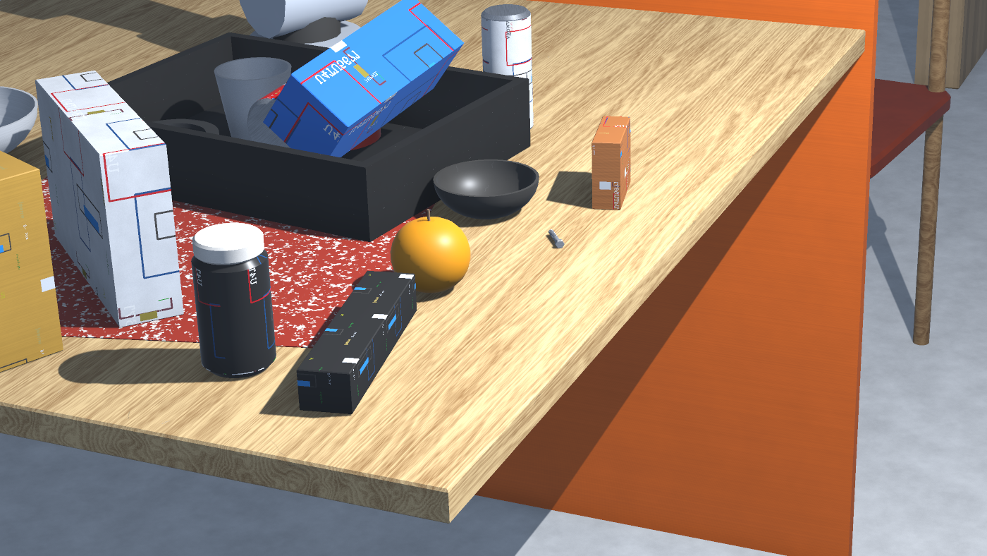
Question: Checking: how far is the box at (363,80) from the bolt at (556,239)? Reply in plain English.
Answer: Roughly 0.26 m.

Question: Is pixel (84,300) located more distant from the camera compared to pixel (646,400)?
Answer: No.

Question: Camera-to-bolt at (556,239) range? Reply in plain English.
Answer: It's roughly 1.83 m from the lens.

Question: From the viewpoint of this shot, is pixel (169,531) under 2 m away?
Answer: No.

